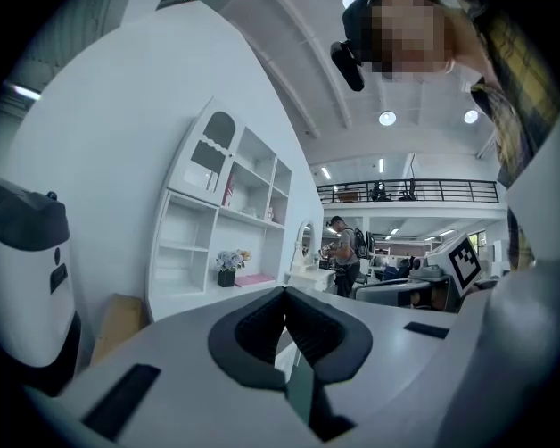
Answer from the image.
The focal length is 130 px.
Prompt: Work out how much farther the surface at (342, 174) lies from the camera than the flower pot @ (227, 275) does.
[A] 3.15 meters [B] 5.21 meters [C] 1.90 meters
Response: B

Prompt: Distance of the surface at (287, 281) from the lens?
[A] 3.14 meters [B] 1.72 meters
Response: B

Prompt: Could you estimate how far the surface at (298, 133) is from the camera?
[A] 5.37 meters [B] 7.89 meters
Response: A

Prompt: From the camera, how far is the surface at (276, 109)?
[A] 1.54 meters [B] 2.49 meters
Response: A

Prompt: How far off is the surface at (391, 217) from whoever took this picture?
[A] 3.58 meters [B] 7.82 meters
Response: A

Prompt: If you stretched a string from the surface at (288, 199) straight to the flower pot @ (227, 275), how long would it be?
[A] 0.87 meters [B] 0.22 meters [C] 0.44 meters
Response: A

